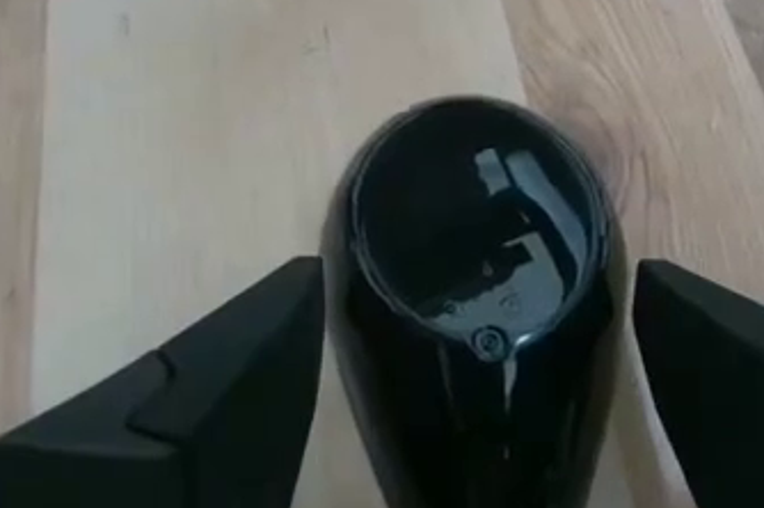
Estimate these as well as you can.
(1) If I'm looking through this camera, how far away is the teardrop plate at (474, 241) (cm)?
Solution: 10 centimeters
